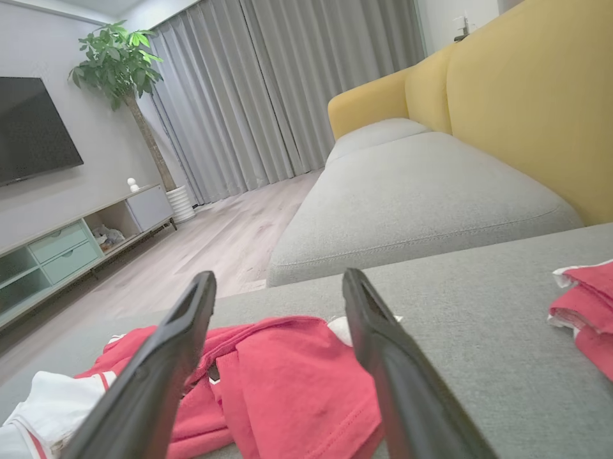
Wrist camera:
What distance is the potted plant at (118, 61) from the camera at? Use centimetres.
around 288.2cm
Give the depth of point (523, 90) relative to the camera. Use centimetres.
around 74.4cm
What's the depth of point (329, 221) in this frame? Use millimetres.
around 708mm
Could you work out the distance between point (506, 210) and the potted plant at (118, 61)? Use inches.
around 137.5in
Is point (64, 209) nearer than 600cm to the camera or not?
yes
